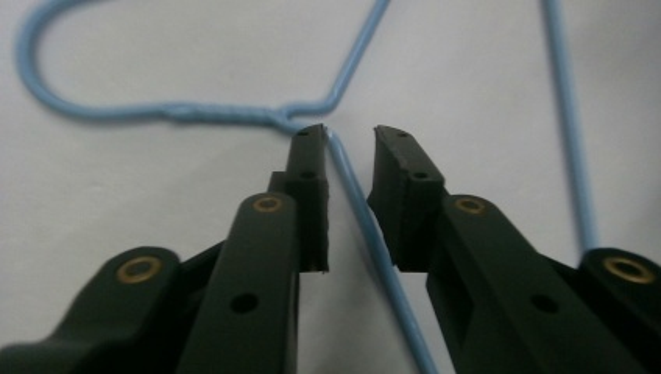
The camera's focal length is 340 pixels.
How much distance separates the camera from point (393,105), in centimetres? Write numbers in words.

thirteen centimetres

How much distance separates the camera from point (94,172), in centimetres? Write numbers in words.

ten centimetres

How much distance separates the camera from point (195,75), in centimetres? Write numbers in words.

eleven centimetres

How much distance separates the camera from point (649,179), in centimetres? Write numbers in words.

fourteen centimetres

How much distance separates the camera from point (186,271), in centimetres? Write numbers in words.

six centimetres

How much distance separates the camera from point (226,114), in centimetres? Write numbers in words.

eleven centimetres

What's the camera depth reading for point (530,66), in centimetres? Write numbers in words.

fourteen centimetres

